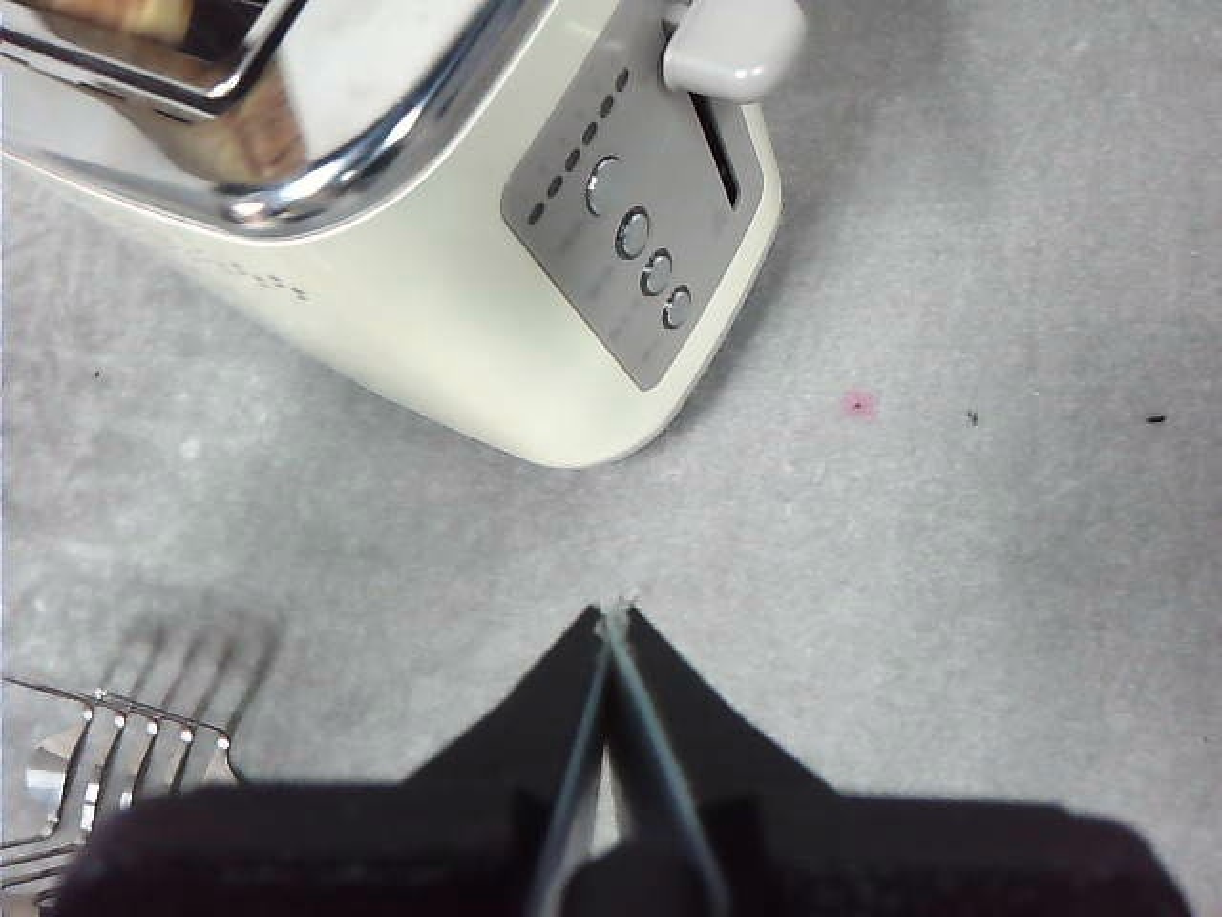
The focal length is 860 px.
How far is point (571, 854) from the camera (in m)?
0.089
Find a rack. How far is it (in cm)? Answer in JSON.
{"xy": [96, 767], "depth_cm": 36.7}
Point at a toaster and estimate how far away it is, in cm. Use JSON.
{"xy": [384, 287], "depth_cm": 19.3}
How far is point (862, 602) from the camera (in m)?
0.283
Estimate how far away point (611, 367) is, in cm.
25.7
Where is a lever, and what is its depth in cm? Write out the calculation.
Position in the image: (730, 42)
Edge pixels: (665, 52), (800, 52)
Apparent size = 800 − 665 = 135 px
Real size ≈ 3.1 cm
Distance = focal length × real size / apparent size = 860 × 3.1 / 135 = 19.7 cm
